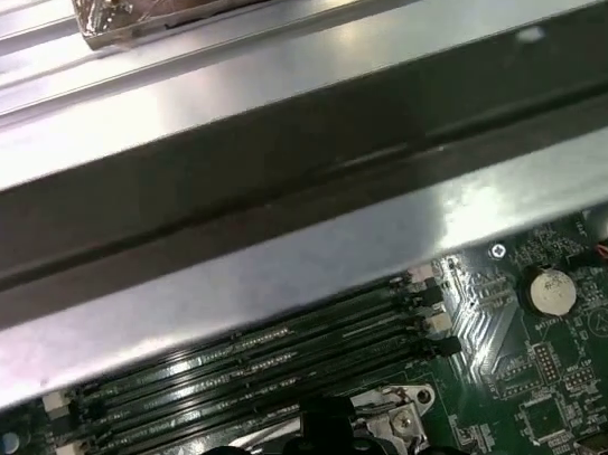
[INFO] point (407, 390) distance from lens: 18.2 cm.
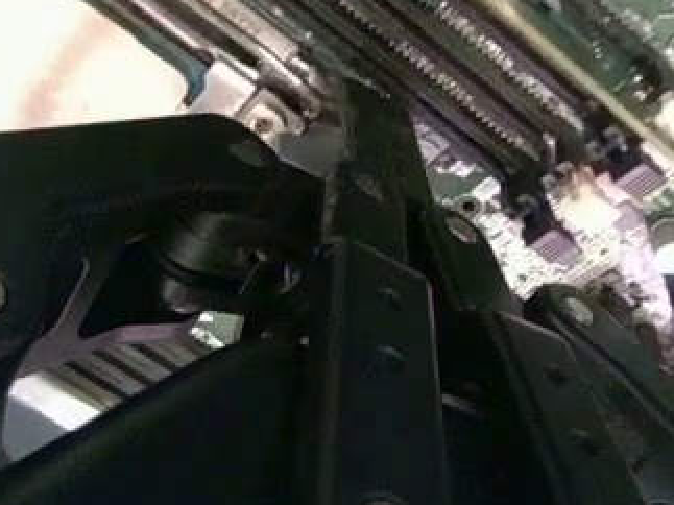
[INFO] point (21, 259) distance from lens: 7.8 cm.
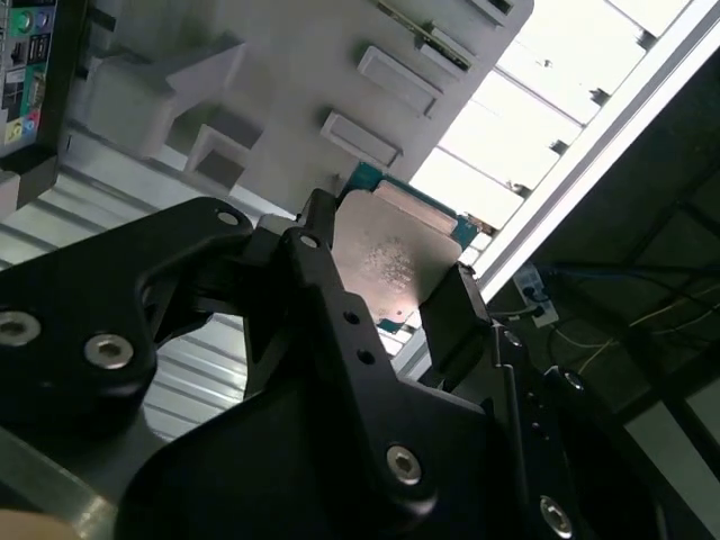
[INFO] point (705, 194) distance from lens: 115.5 cm.
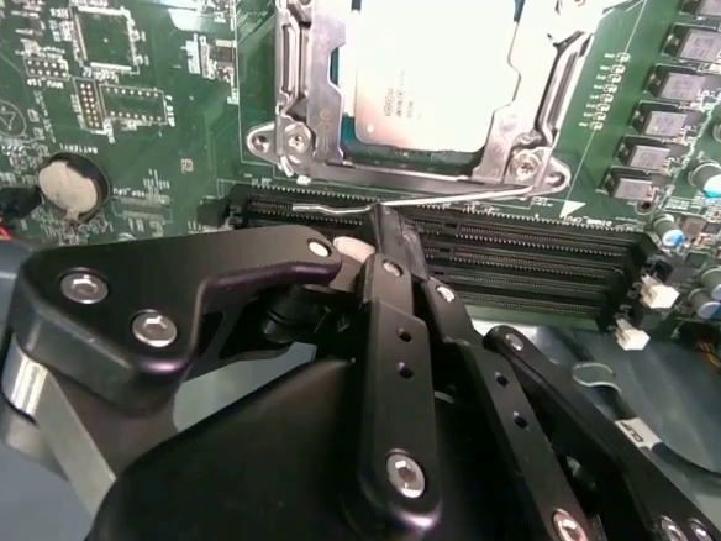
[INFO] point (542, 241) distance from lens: 17.0 cm.
